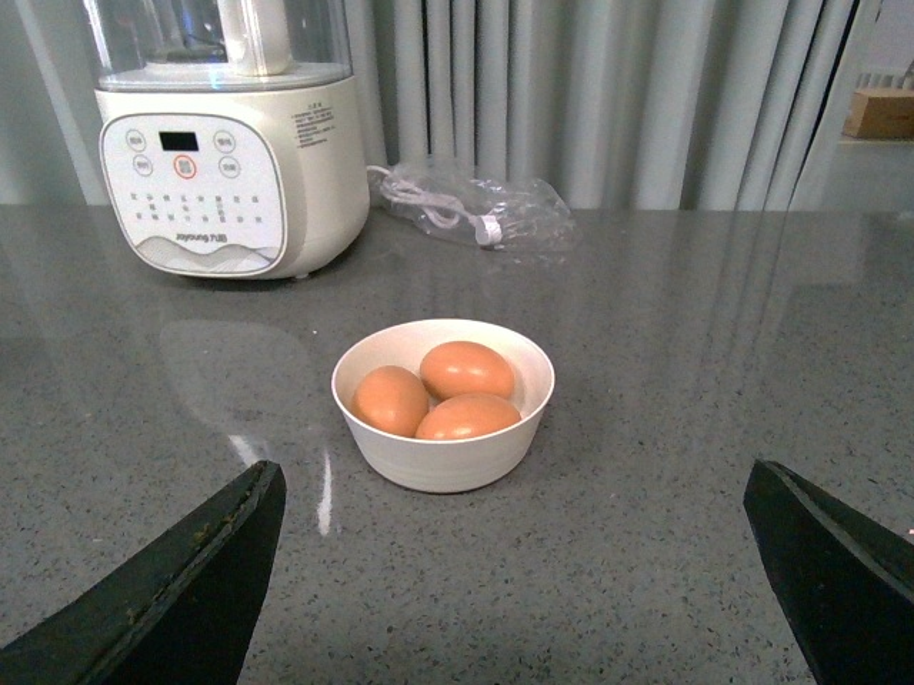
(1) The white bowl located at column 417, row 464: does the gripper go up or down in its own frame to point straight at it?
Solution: down
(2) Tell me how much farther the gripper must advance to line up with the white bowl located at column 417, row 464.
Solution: 13.3 centimetres
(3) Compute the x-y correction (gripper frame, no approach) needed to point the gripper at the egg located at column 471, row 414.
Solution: 0.2 centimetres to the left, 9.8 centimetres down
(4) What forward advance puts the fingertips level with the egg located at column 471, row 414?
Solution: 15.1 centimetres
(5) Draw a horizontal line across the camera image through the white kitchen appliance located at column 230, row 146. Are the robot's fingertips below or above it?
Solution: below
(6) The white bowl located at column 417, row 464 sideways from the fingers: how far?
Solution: 2.8 centimetres to the left
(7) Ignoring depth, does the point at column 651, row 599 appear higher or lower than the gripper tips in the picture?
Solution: lower
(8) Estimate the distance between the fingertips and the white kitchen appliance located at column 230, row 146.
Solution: 41.8 centimetres
